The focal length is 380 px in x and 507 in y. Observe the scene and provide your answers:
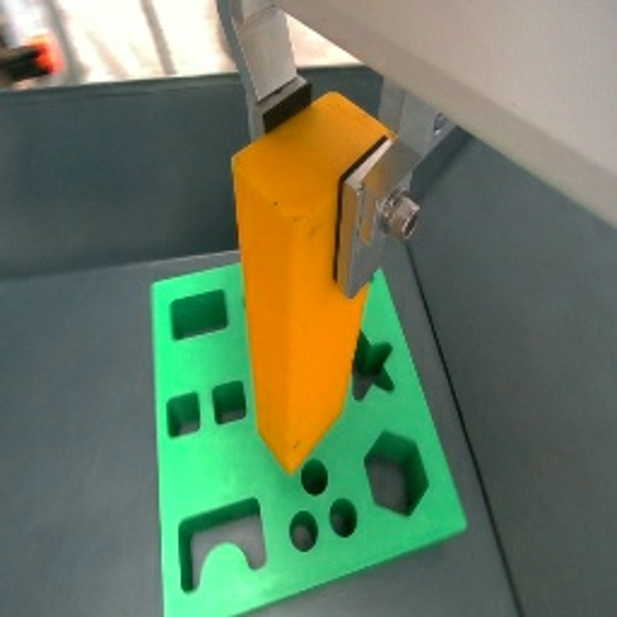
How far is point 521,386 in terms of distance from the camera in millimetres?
342

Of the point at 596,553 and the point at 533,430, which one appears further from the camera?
the point at 533,430

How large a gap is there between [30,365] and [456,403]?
437mm

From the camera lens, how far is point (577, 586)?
0.28 metres

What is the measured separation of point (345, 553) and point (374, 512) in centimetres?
3.3

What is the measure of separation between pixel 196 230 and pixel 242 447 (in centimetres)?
21.0

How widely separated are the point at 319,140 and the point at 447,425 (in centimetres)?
31.1

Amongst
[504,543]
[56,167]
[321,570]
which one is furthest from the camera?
[56,167]

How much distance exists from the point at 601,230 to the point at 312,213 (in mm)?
324

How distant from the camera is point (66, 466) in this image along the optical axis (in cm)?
34.2

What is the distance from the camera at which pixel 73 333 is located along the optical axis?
1.302 feet

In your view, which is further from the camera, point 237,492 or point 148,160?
point 148,160

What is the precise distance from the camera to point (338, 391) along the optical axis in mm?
226

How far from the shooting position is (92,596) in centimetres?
30.2

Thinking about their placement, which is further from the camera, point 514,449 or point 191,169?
point 191,169

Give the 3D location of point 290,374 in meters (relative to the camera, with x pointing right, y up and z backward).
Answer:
(-0.005, -0.022, -0.169)

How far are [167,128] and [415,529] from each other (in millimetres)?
352

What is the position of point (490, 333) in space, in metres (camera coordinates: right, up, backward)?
(0.188, -0.019, -0.372)

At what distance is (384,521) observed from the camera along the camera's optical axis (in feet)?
0.95

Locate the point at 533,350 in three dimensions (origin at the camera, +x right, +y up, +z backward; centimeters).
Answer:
(21.2, -2.9, -34.0)

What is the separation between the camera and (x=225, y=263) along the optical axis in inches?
17.48

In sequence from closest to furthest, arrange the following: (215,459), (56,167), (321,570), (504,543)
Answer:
(321,570) → (215,459) → (504,543) → (56,167)

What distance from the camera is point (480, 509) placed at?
13.57 inches
